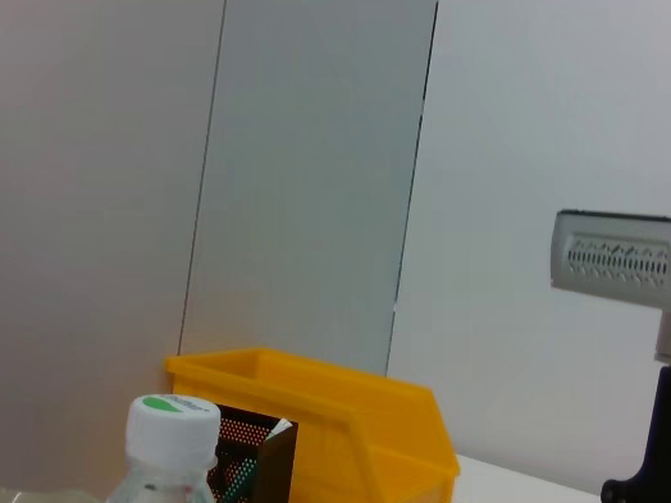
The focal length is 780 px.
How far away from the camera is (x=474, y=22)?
0.96 meters

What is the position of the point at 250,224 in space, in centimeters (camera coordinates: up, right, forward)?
(2.5, -7.8, 71.5)

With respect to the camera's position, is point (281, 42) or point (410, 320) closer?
point (281, 42)

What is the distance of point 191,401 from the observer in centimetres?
27.4

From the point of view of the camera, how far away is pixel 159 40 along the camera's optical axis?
0.57 m

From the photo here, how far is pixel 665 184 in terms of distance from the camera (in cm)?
87.2

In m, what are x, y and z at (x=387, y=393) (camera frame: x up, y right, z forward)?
(-0.125, 0.045, 0.692)

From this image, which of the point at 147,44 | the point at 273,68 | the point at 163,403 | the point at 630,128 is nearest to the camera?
the point at 163,403

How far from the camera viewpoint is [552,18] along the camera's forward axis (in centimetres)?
92.1

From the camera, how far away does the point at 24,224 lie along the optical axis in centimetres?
50.5

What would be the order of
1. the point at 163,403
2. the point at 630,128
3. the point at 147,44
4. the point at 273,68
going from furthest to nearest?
the point at 630,128, the point at 273,68, the point at 147,44, the point at 163,403

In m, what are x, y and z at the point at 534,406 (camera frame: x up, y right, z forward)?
(-0.181, 0.232, 0.936)

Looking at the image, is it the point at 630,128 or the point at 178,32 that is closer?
the point at 178,32

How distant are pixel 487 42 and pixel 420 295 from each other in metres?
0.32

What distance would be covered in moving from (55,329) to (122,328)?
6.3 centimetres

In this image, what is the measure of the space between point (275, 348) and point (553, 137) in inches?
16.22

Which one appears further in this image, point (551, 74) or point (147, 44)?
point (551, 74)

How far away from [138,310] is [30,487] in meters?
0.15

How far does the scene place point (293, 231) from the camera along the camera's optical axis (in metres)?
0.78

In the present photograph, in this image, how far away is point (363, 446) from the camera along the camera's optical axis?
1.824 ft

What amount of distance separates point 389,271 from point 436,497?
1.287 ft

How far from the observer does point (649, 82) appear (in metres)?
0.88

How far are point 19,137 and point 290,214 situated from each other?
0.32 metres
